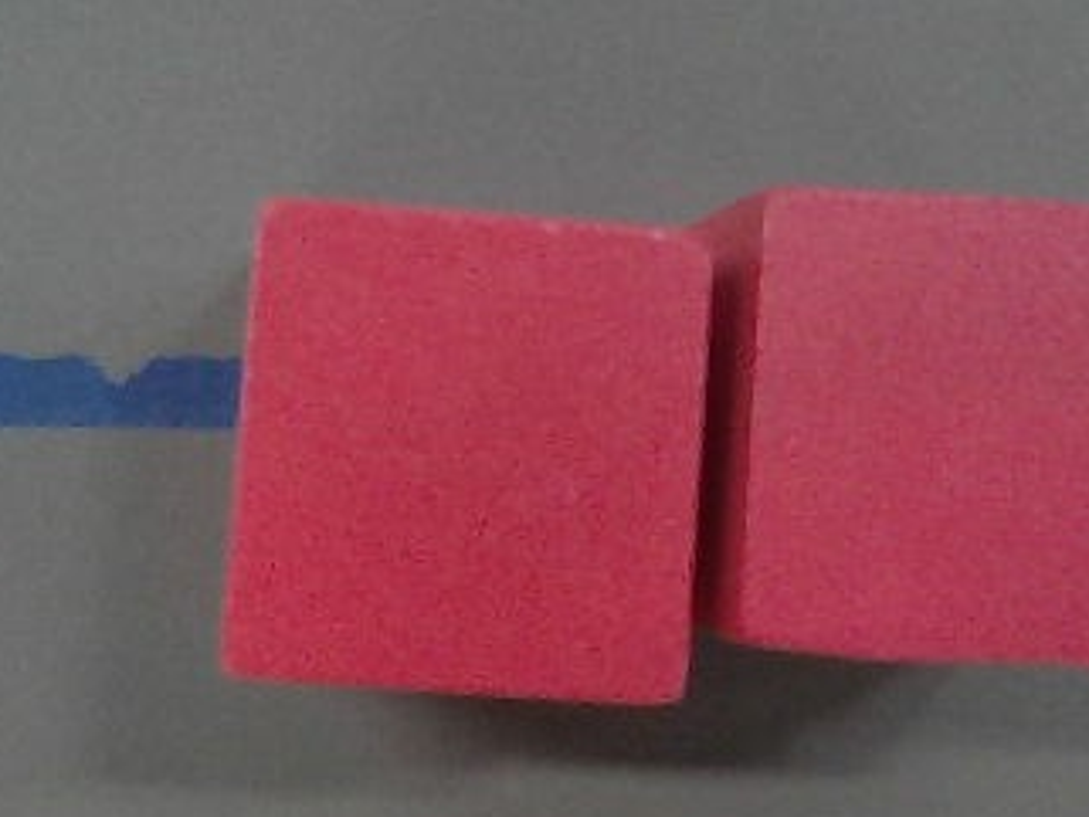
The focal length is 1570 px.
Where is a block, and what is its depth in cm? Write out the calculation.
Position in the image: (473, 388)
Opposite edges: (452, 689), (487, 216)
Span in pixels = sqrt((487 - 452)^2 + (689 - 216)^2) = 474 px
True span: about 5.2 cm
Depth = focal length * true span / span in pixels = 1570 * 5.2 / 474 = 17.2 cm
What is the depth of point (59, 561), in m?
0.215
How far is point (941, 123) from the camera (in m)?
0.227
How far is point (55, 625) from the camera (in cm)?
21.4
